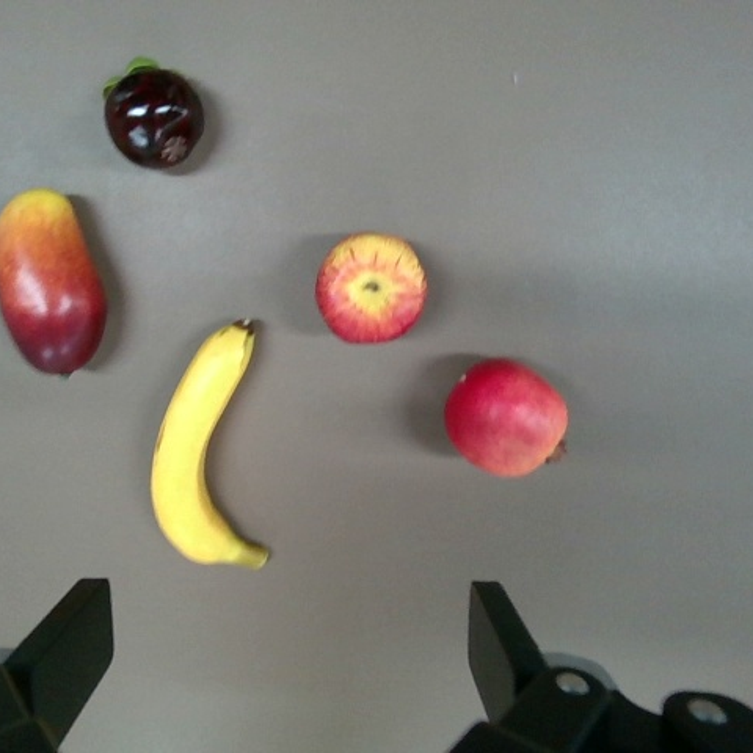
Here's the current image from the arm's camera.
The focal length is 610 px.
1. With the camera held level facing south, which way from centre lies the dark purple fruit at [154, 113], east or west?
east
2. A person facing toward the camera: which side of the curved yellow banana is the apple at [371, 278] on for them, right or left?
left
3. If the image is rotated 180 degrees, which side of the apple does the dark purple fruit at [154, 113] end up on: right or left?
right
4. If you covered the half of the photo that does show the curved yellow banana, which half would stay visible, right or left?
right
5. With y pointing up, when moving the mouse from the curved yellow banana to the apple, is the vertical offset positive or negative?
positive
